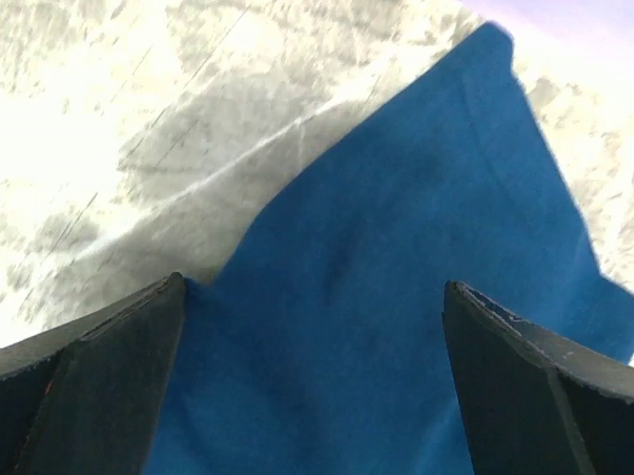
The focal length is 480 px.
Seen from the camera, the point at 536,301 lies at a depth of 19.9 centimetres.
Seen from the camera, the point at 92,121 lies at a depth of 14.0 centimetres.
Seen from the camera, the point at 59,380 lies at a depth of 8.3 centimetres.
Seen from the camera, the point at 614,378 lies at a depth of 7.4 centimetres.
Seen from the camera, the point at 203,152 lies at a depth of 15.1 centimetres.
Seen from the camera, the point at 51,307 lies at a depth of 14.5 centimetres.
